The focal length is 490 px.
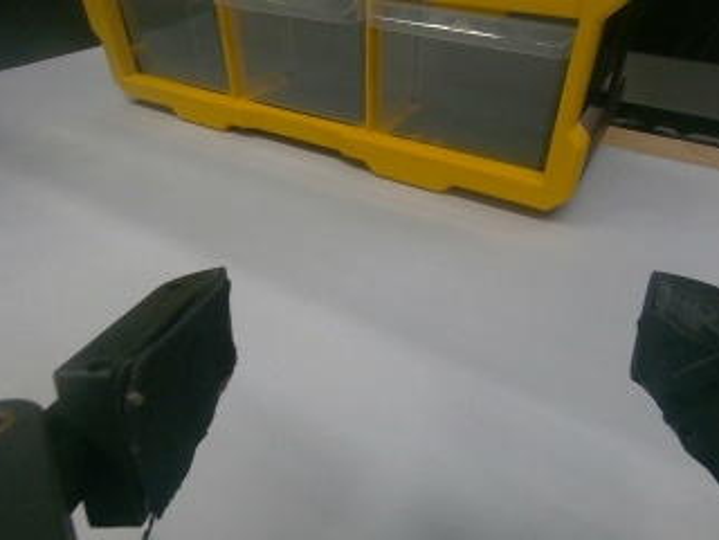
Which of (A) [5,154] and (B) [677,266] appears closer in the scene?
(B) [677,266]

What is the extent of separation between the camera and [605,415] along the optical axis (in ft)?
0.589

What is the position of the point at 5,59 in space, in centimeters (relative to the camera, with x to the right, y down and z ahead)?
(-37.0, -22.0, 52.7)

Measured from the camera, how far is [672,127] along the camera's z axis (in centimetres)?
167.9

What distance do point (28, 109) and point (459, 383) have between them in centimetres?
44.9

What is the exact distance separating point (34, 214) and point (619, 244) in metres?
0.340

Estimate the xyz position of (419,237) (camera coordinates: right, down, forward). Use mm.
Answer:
(34, -18, 273)

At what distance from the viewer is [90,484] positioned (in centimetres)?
6.7

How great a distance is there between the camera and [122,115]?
0.423m

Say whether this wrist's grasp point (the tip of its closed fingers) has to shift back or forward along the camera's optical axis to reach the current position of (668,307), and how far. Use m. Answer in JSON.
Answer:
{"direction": "back", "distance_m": 0.033}

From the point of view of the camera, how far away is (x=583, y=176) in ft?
1.067

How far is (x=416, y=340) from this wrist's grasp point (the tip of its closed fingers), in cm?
10.4

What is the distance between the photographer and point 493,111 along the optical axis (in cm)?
27.3

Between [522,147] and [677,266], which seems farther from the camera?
[522,147]

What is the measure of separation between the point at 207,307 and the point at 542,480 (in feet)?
0.437

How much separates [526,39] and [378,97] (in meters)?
0.102

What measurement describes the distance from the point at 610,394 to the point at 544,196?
12.4 cm

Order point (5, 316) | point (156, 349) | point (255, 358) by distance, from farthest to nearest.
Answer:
point (5, 316)
point (255, 358)
point (156, 349)

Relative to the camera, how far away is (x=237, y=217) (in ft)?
0.962

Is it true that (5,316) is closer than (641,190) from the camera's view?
Yes

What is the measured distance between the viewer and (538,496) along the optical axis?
0.514 feet

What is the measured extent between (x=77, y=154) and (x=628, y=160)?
0.399 metres

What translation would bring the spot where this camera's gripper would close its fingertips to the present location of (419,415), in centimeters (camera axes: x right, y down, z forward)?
(0.8, 4.8, 7.1)

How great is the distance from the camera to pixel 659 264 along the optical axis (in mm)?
248

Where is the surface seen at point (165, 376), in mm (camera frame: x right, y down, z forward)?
(-28, 15, 71)

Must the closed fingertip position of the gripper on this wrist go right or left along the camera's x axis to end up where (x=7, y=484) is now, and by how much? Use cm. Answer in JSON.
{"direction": "left", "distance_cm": 5.2}

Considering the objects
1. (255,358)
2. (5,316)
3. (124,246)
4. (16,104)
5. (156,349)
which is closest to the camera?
(156,349)
